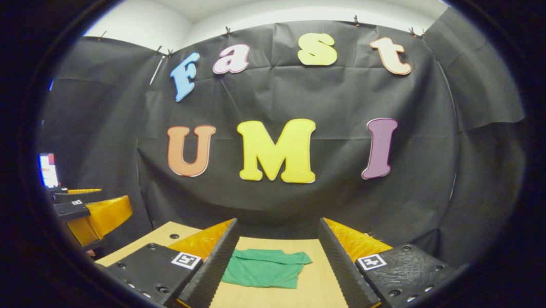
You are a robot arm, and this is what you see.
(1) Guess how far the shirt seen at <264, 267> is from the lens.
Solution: About 473 mm.
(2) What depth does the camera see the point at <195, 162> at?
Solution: About 778 mm.
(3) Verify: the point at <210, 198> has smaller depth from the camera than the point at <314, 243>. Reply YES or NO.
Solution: NO.
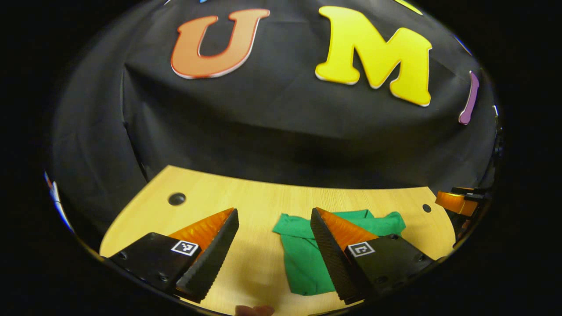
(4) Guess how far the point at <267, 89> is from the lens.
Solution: About 277 mm.
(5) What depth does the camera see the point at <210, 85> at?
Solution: About 259 mm.
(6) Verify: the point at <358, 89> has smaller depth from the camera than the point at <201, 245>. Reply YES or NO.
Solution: NO.
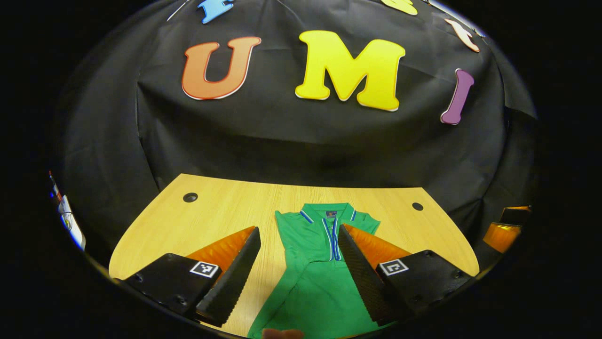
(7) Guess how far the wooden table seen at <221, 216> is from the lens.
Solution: About 357 mm.
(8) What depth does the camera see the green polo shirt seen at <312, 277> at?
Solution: About 227 mm.
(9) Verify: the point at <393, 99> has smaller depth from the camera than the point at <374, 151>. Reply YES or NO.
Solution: YES.
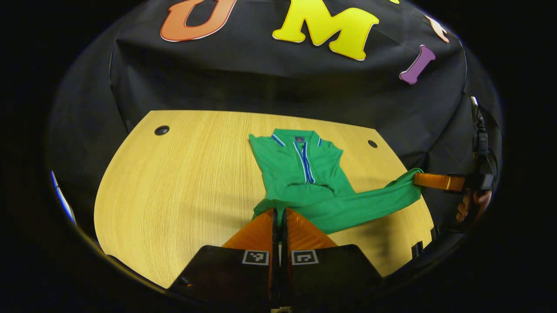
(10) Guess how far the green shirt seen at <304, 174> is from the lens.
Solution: About 297 mm.
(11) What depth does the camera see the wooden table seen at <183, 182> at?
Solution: About 233 mm.
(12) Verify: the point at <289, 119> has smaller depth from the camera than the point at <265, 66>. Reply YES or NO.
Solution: NO.
